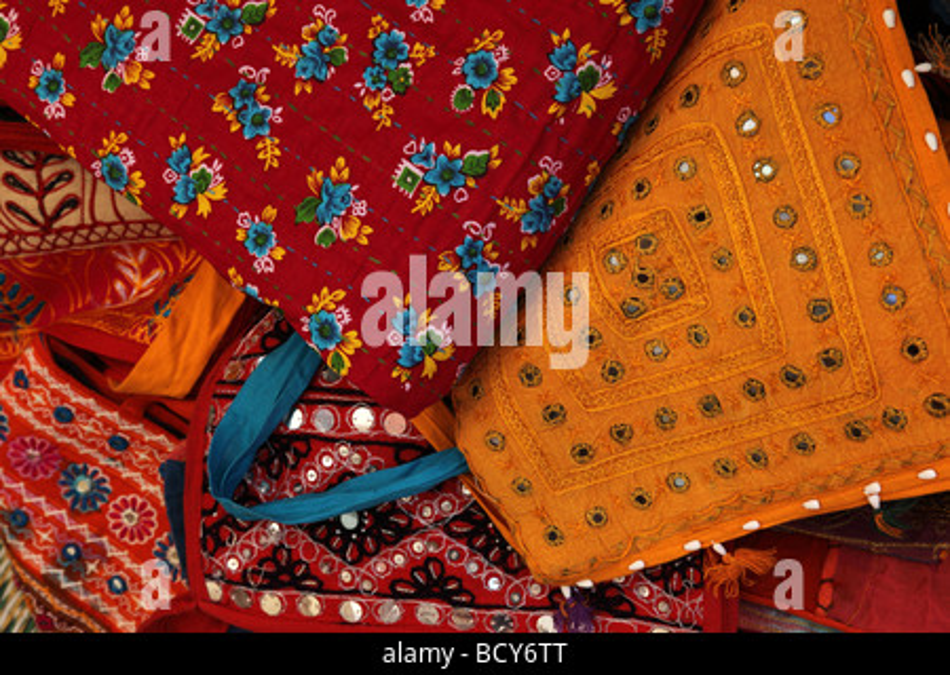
I'd like the distance from the camera to the surface at <457, 121>.
A. 0.326 metres
B. 0.665 metres
B
Ranking the red textile with mirrors at <385, 538> and the surface at <782, 20> by distance from the camera, which comes out farther?
A. the red textile with mirrors at <385, 538>
B. the surface at <782, 20>
A
What distance separates the teal blue fabric strip at <269, 416> from the camera?
A. 2.456 metres
B. 1.373 metres
C. 0.768 metres
D. 4.394 metres
C
Distance, the teal blue fabric strip at <269, 416> to the red textile with mirrors at <385, 538>?
A. 0.098 metres
B. 0.274 metres
C. 0.457 metres
D. 0.164 metres
A
Find the depth of the surface at <313, 528>.
A. 0.780 metres
B. 1.453 metres
A
Distance of the surface at <205, 290> from the lens?
A. 0.803 metres
B. 0.444 metres
C. 0.245 metres
A
